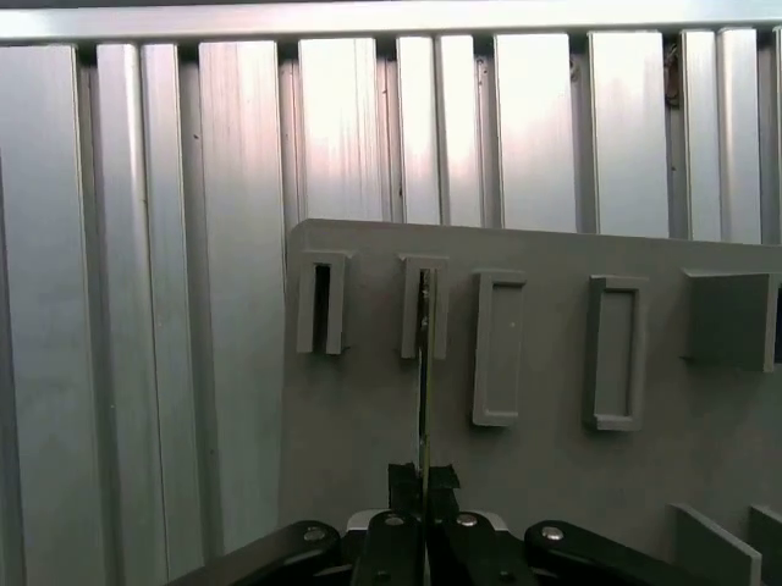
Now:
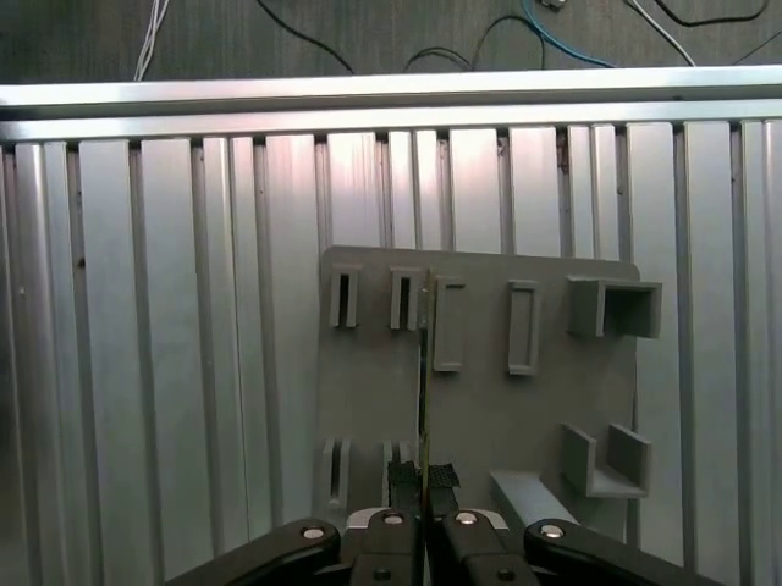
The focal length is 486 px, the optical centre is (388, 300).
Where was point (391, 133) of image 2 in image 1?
[401, 41]
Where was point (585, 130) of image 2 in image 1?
[710, 37]
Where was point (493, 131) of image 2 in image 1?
[563, 38]
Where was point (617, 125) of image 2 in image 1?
[761, 28]
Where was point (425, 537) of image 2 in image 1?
on the gripper
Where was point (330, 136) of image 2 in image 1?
[303, 44]
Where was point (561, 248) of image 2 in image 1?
[670, 232]
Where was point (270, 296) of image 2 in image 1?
[207, 301]
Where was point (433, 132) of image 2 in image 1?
[468, 39]
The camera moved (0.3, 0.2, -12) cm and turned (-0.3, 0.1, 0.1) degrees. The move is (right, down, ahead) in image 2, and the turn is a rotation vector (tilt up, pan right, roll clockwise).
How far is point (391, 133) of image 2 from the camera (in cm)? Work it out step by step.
Match in image 1: (401, 41)
Lens distortion: small
With the camera's turn undone = (401, 41) rotated by (0.3, -0.1, -0.1) degrees = (400, 38)
Parallax in y = 38 − 133 = -95 px
Pixels from centre = 38 − 300 = -262 px
Depth = (focal length × move down − pixels from centre × move ahead) / parallax = (486 × 0.2 − (-262) × (-12)) / (-95) = (97.2 − 3144) / (-95) = -3046.8 / (-95) = 32.1 cm
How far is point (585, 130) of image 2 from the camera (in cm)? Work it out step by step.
Match in image 1: (710, 37)
Lens distortion: small
With the camera's turn undone = (710, 37) rotated by (0.3, -0.1, -0.1) degrees = (709, 33)
Parallax in x = 709 − 585 = 124 px
Pixels from centre = 709 − 388 = 321 px
Depth = (focal length × move right − pixels from centre × move ahead) / parallax = (486 × 0.3 − 321 × (-12)) / 124 = (145.8 − (-3852)) / 124 = 3997.8 / 124 = 32.2 cm
